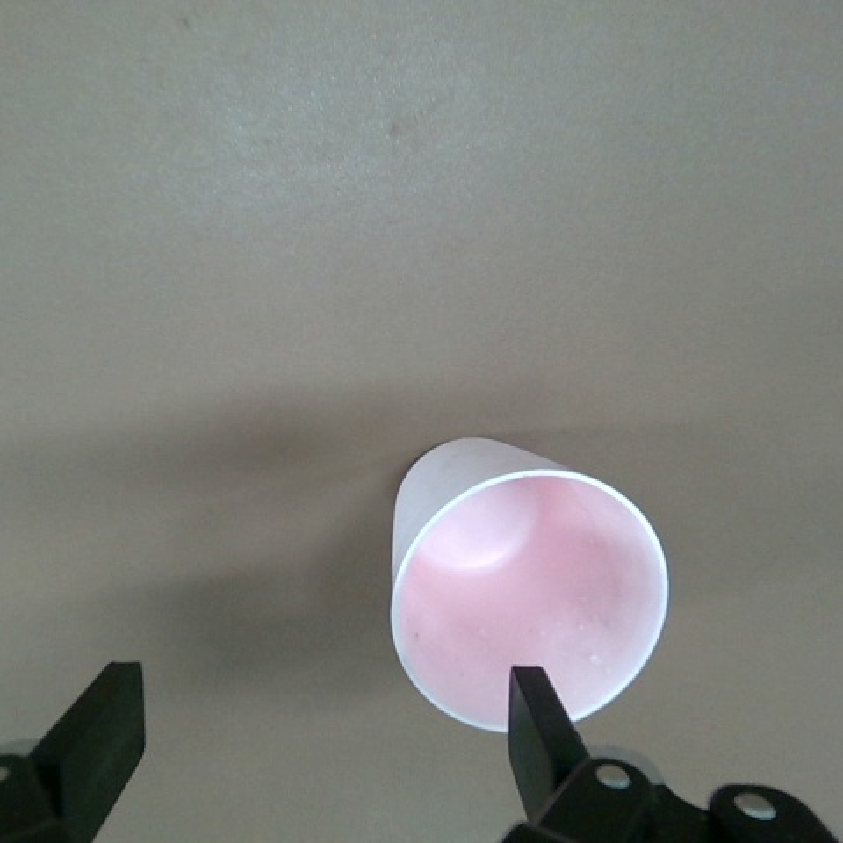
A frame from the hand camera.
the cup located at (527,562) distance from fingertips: 10.4 cm.
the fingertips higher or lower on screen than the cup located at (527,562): Lower.
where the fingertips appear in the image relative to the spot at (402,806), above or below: Above.
